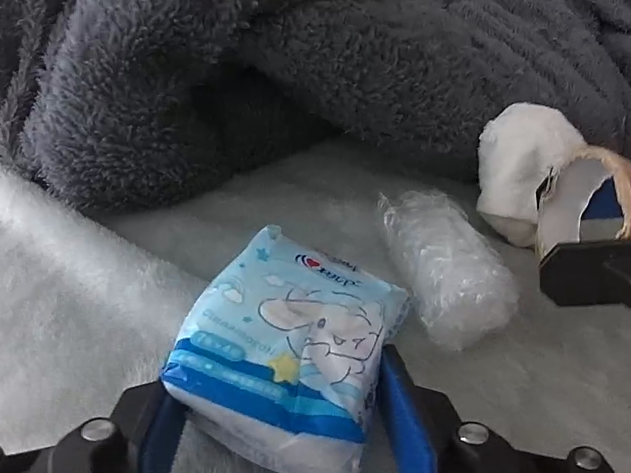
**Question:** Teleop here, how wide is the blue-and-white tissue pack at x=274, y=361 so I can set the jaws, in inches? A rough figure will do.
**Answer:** About 2 in.

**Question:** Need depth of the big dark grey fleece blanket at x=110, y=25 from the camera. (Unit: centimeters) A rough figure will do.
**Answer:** Roughly 11 cm from the viewpoint.

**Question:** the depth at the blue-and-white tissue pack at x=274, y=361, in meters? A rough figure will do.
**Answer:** I'd say 0.10 m.

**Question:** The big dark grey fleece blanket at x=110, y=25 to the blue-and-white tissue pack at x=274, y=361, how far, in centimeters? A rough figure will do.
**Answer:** About 11 cm apart.

